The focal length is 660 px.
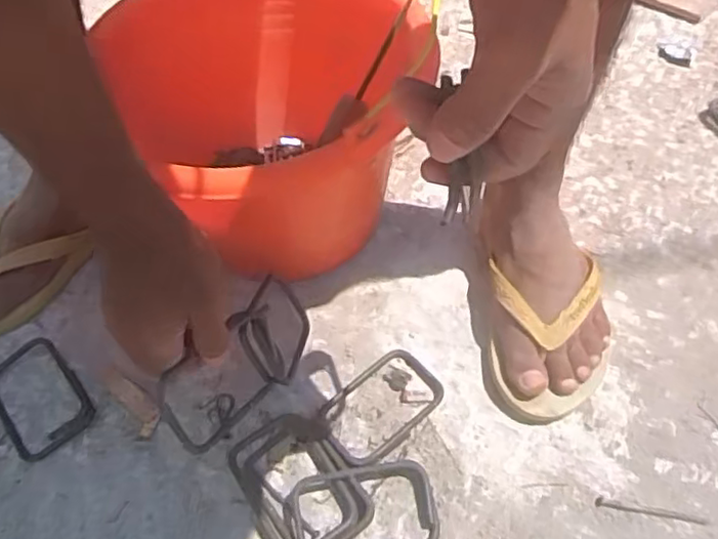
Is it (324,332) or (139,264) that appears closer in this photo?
(139,264)

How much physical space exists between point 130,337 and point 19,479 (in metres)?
0.207

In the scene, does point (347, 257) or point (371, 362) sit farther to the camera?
point (347, 257)

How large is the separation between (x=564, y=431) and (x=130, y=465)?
0.348 metres

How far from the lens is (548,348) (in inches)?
20.76

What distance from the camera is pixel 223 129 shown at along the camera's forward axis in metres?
0.670

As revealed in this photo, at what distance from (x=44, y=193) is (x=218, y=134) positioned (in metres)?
0.170

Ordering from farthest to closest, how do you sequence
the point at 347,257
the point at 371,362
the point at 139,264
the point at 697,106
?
the point at 697,106
the point at 347,257
the point at 371,362
the point at 139,264

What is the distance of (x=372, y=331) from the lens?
1.938 ft

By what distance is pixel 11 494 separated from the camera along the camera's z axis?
530 millimetres

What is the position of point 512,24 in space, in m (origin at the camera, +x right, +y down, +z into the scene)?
(0.055, -0.087, 0.235)

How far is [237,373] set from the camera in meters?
0.579

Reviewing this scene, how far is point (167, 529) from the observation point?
1.660 feet

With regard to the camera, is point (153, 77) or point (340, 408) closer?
point (340, 408)

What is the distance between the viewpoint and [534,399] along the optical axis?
0.523 meters

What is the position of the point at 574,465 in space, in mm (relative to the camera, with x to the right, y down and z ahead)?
(167, 152, 507)

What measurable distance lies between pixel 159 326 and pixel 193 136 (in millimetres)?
282

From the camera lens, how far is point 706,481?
1.614 ft

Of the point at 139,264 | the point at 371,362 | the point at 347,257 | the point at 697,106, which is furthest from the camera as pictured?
the point at 697,106

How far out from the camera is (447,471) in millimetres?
515

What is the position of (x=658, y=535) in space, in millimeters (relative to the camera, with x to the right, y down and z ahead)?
(215, 191, 469)

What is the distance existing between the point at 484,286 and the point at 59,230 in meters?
0.394

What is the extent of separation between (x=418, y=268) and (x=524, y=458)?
202 millimetres
